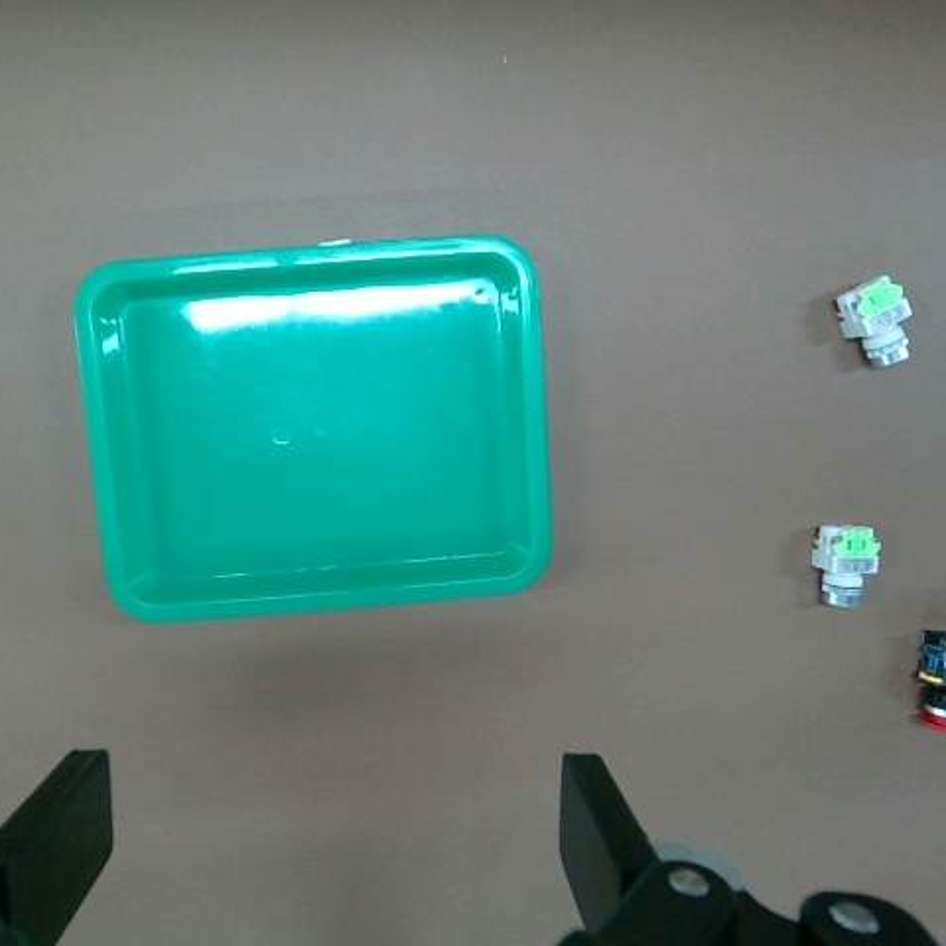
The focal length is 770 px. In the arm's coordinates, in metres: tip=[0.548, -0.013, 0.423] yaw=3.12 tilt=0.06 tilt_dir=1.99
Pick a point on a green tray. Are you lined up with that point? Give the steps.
Green tray: pixel (316, 418)
Spot straight below the gripper: (359, 482)
Error right in the picture ≈ -0.031 m
Error up in the picture ≈ 0.050 m
Picture right, in the arm's axes = (cos(yaw), sin(yaw)) = (cos(3.12), sin(3.12)) = (-1.000, 0.022)
Picture up, in the arm's axes = (-sin(yaw), cos(yaw)) = (-0.022, -1.000)
Move = error right × picture right + error up × picture up = -0.031 × (-1.000, 0.022) + 0.050 × (-0.022, -1.000) = (0.030, -0.051) m
Goal = tip + move = (0.548, -0.013) + (0.030, -0.051) = (0.578, -0.064) m
Distance to move = √(0.030² + (-0.051)²) = 0.059 m
Lined up (within 0.02 m)? 0.059 ≥ 0.02, so no
